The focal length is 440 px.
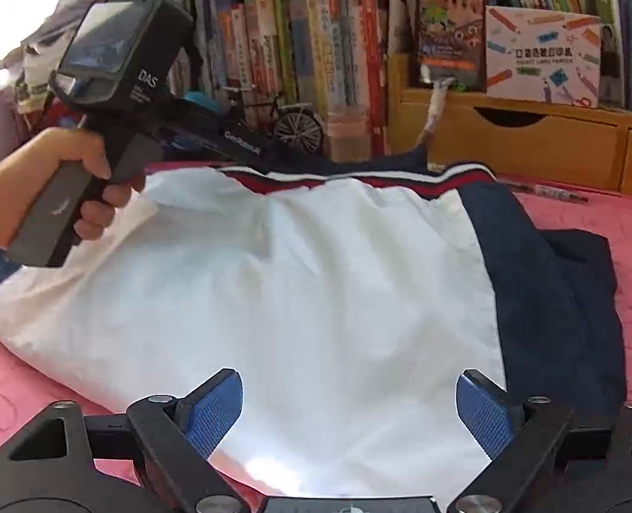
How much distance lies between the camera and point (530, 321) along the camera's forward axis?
19.9cm

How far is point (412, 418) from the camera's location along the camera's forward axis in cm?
17.9

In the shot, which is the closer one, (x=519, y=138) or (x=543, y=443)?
(x=543, y=443)

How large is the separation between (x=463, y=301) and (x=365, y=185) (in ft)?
0.40

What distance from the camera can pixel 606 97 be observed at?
0.38 meters

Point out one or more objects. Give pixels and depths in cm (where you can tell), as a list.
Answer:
- jacket [282, 291]
- navy sleeve [566, 303]: 19.8 cm

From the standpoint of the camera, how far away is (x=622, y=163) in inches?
14.36

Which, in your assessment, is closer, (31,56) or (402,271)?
(402,271)

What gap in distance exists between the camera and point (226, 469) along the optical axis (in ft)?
0.58

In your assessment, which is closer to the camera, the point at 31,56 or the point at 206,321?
the point at 206,321

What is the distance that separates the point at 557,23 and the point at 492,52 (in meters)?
0.07

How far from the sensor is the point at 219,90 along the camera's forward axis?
0.56m

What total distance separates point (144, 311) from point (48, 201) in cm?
9.4

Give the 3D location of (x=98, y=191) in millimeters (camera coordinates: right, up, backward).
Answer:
(-140, 42, -258)

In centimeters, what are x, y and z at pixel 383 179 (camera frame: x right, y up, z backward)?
(5.5, 6.3, -35.8)

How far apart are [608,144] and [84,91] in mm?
448

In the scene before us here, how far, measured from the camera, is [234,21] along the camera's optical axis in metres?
0.51

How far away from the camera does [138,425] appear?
79mm
